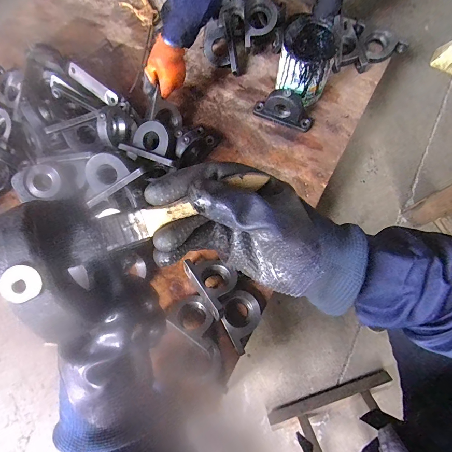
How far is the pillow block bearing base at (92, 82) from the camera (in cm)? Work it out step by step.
Edges: (68, 66), (117, 103)
Real span ~ 15.9 cm
Span in pixels = sqrt((117 - 68)**2 + (103 - 66)**2) = 61 px
Focal length ~ 290 px
Depth = focal length * real span / span in pixels = 290 * 15.9 / 61 = 75.6 cm
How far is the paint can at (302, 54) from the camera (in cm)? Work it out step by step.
Edges: (324, 21), (303, 105)
Real span ~ 21.0 cm
Span in pixels = sqrt((324 - 303)**2 + (105 - 21)**2) = 87 px
Depth = focal length * real span / span in pixels = 290 * 21.0 / 87 = 70.0 cm
